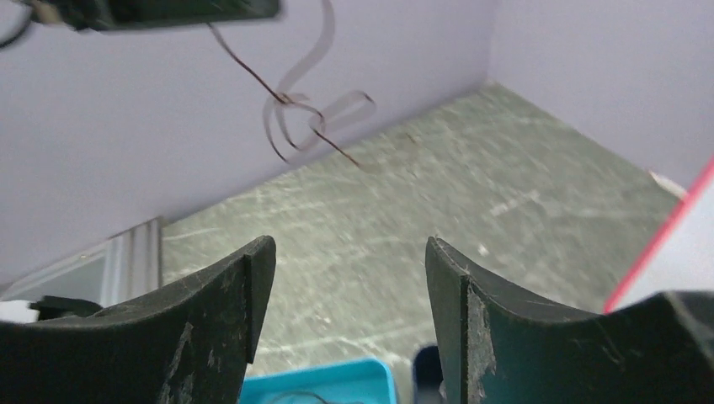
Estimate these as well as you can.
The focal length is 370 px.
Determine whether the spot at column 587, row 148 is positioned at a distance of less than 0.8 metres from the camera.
yes
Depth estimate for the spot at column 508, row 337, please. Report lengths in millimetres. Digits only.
65
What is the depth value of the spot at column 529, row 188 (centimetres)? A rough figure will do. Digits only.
54
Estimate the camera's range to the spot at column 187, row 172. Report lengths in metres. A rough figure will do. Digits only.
0.62
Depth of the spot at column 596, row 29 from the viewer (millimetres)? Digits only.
511
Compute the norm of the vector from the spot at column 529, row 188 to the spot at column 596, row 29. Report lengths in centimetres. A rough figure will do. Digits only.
24
